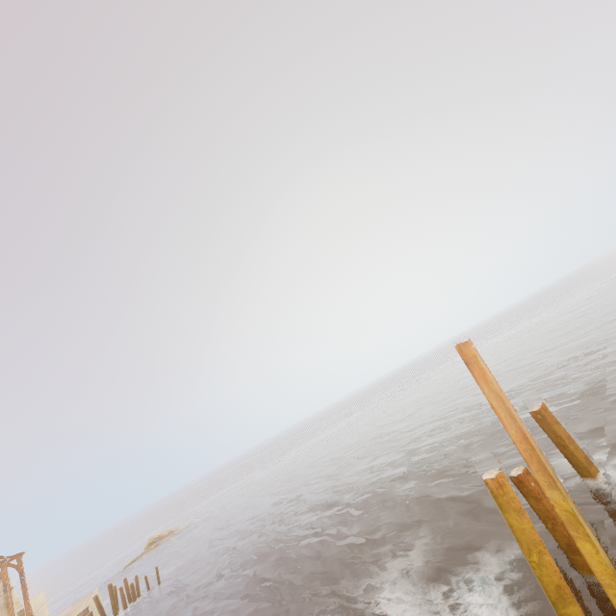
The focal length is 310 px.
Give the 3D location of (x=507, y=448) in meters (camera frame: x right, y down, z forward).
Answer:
(10.44, 7.32, 16.09)

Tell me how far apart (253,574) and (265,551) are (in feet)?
8.52

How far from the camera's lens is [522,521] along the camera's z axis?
5660mm

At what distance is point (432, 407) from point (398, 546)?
27468mm

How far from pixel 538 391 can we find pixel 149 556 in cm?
4806

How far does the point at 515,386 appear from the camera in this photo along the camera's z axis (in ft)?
88.1

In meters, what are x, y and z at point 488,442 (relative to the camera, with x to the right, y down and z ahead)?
(10.65, 7.92, 18.17)

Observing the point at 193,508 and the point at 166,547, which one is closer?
the point at 166,547

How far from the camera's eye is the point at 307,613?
11617 millimetres

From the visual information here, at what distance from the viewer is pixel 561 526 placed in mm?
6527

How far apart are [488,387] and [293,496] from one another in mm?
31135

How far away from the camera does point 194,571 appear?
24.6 meters

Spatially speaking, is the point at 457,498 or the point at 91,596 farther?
the point at 91,596

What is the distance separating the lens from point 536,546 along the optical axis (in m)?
5.53

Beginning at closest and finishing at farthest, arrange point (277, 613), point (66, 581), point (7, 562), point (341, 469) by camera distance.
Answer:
point (277, 613), point (7, 562), point (341, 469), point (66, 581)

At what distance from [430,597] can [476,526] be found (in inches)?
129

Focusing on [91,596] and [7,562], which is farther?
[91,596]

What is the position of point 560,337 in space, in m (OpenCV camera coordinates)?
(30.63, 3.56, 37.34)

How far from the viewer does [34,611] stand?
22.0 meters

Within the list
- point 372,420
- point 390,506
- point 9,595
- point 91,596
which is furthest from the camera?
point 372,420

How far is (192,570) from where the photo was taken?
82.4 feet

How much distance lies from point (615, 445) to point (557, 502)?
8935 mm

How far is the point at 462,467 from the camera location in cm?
1675
